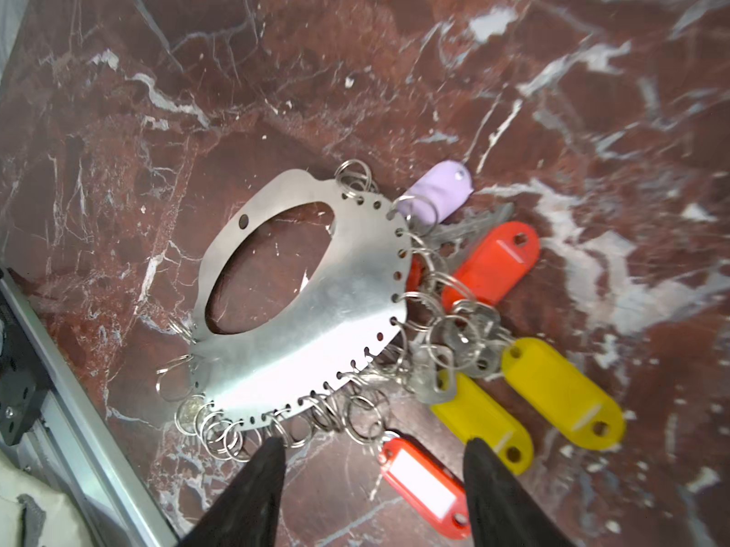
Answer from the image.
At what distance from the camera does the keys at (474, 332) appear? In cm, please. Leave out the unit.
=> 13.7
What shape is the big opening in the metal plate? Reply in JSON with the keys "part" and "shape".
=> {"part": "large opening in the metal plate", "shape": "elongated oval"}
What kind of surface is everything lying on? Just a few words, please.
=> Reddish-brown marble-look surface with white veins
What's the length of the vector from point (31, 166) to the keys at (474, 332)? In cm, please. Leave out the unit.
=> 47.1
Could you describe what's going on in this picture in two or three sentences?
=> A shiny metal plate with a large cut-out and a row of small holes lies on a veined, reddish-brown surface, with many metal rings threaded along its edge. Colourful plastic tags in red, yellow and purple are spread out beside it, along with some keys. Two dark gripper fingers reach in from the bottom of the view.
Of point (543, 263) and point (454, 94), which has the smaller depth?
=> point (543, 263)
